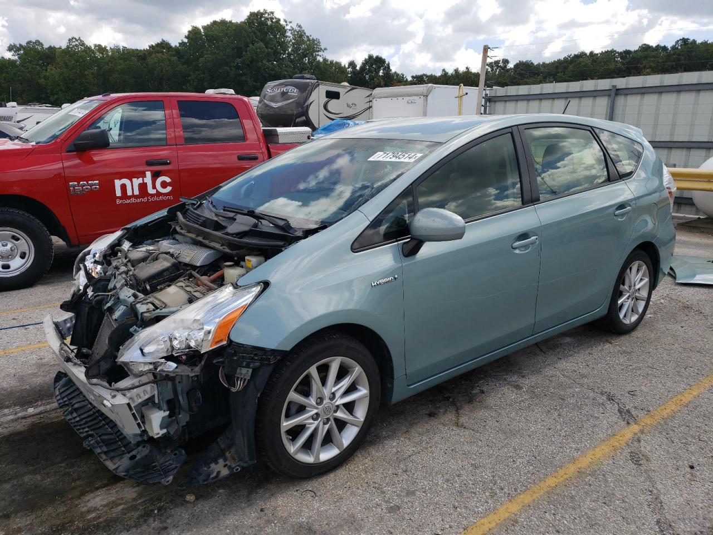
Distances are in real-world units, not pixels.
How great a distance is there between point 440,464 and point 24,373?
9.52 ft

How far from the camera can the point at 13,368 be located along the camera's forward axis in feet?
12.7

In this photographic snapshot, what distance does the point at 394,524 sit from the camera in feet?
7.84

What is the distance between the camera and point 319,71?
2805 inches

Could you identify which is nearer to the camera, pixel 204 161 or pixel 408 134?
pixel 408 134

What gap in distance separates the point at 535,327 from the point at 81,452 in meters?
2.74

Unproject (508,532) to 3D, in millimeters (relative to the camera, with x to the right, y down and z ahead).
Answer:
(647, 1129, 2352)

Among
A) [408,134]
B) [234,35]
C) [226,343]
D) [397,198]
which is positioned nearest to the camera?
[226,343]

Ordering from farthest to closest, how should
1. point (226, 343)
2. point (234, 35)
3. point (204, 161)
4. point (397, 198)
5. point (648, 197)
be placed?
1. point (234, 35)
2. point (204, 161)
3. point (648, 197)
4. point (397, 198)
5. point (226, 343)

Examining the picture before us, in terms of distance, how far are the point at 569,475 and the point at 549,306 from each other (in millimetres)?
1146

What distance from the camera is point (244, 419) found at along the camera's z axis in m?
2.39

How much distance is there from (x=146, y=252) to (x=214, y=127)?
374 cm

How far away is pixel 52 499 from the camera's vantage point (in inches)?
100

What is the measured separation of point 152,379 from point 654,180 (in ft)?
12.8

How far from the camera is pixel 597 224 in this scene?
3.73 m

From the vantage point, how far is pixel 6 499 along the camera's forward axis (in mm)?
2545

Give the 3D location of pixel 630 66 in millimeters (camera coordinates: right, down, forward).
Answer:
(21399, -15707, 43031)

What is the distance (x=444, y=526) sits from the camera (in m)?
2.39

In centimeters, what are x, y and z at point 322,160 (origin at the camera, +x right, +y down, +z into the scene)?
(-22, -69, 354)

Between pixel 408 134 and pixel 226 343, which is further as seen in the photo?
pixel 408 134

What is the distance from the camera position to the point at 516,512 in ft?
8.13

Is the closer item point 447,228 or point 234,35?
point 447,228

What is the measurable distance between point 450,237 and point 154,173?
4505mm
